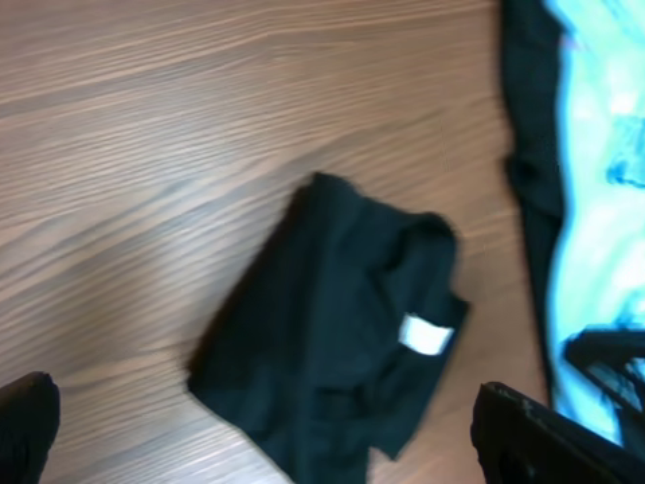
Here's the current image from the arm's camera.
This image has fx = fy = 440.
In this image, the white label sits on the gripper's right.
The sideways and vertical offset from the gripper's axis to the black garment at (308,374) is 2.7 centimeters to the right and 13.8 centimeters down.
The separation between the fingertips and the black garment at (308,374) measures 21.0 centimeters.
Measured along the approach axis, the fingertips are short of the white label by 21.1 centimeters.
